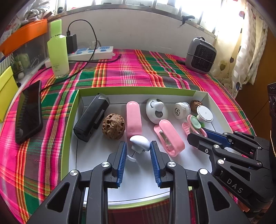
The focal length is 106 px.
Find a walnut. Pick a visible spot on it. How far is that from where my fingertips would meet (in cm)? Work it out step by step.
Where the fingertips would meet: pixel (137, 144), depth ~ 13.1 cm
Walnut: pixel (113, 125), depth ~ 11.5 cm
Forward = object depth - fingertip depth = 11.5 - 13.1 = -1.6 cm
Right of the fingertips ~ -2.7 cm
Down from the fingertips ~ -2.5 cm
Distance = sqrt(forward**2 + right**2 + down**2) = sqrt((-1.6)**2 + (-2.7)**2 + (-2.5)**2) = 4.0 cm
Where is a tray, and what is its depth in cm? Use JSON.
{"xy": [72, 124], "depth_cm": 11.1}
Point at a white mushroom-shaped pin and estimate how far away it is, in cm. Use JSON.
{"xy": [139, 143], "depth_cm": 11.1}
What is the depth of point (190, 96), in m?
0.19
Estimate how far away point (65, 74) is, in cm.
21.0
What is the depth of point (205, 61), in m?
0.30
